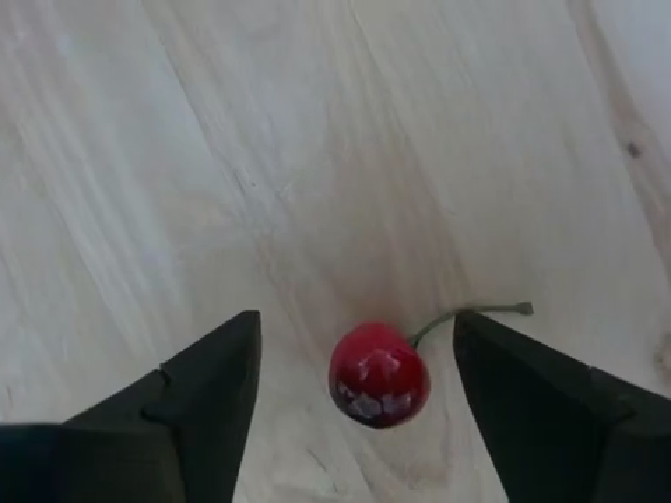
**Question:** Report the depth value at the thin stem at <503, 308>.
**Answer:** 0.115 meters.

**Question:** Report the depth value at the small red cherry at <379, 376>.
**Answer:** 0.101 meters.

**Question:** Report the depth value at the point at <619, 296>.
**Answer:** 0.112 meters.

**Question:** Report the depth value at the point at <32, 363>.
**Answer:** 0.125 meters.

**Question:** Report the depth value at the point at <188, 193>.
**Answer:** 0.116 meters.

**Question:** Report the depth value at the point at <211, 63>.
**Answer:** 0.111 meters.

